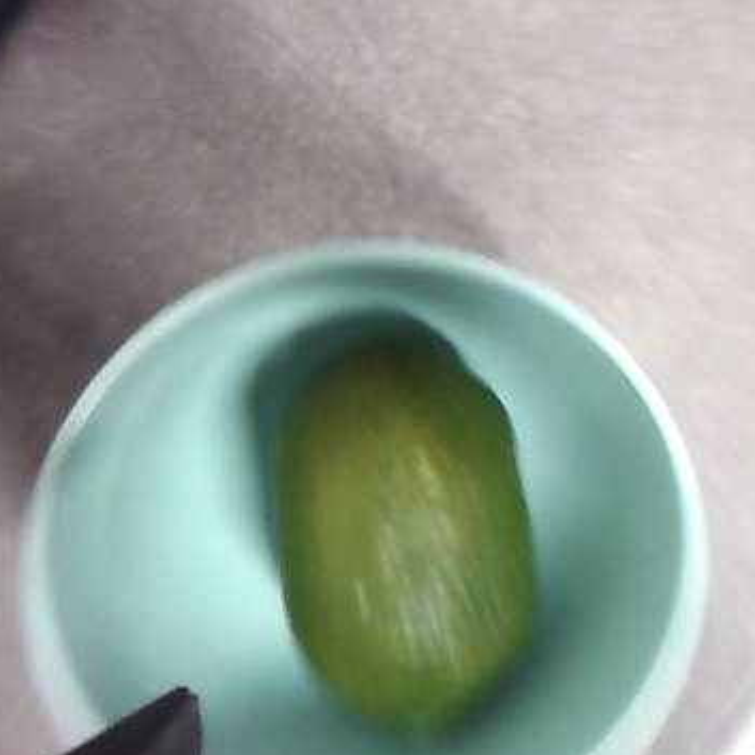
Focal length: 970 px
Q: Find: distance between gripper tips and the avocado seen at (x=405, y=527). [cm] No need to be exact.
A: ~6 centimeters.
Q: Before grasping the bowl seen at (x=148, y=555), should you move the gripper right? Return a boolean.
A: False
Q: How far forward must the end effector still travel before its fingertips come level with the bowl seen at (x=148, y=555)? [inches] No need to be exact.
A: ~3 inches.
